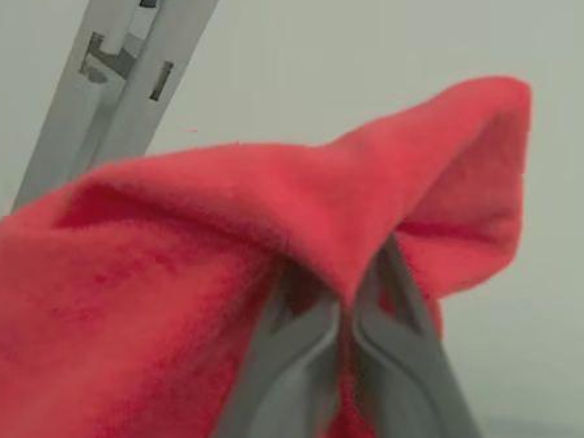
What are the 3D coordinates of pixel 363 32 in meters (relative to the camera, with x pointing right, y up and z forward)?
(0.063, 0.160, 0.541)

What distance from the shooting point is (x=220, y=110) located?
55.3 centimetres

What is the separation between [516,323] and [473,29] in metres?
0.446

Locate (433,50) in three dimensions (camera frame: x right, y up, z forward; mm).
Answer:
(128, 152, 567)

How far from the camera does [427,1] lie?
1.763 ft

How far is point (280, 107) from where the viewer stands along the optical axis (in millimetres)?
566

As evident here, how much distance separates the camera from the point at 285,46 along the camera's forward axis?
0.532m

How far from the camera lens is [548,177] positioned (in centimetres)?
70.1

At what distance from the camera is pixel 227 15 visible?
0.505 meters

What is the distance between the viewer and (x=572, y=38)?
0.595 meters

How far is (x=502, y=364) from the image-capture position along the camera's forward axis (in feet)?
2.956

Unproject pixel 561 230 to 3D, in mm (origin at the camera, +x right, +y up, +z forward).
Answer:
(326, -15, 762)

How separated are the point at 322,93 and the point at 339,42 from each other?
4.9cm

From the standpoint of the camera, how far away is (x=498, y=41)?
1.895 feet

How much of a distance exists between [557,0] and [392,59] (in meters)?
0.163
